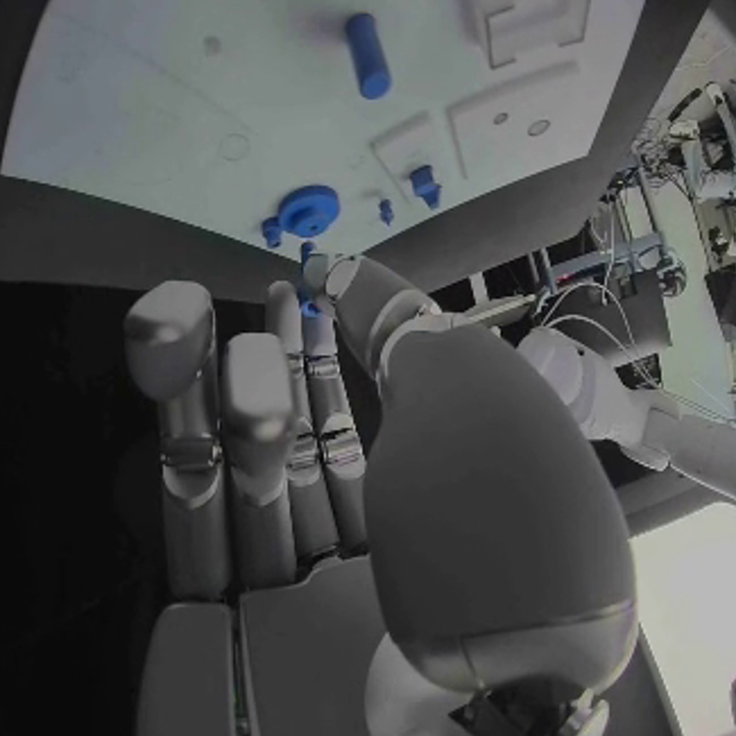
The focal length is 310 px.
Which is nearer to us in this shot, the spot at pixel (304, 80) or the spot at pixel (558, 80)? The spot at pixel (304, 80) is nearer the lens.
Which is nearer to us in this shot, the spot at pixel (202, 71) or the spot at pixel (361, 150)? The spot at pixel (202, 71) is nearer the lens.
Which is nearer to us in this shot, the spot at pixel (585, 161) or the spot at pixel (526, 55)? The spot at pixel (526, 55) is nearer the lens.
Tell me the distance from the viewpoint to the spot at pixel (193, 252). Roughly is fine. About 28 cm.
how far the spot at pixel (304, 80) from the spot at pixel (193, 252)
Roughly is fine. Straight line: 20 cm.
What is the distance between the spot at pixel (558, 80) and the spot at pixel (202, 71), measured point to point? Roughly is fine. Roughly 25 cm in a straight line.
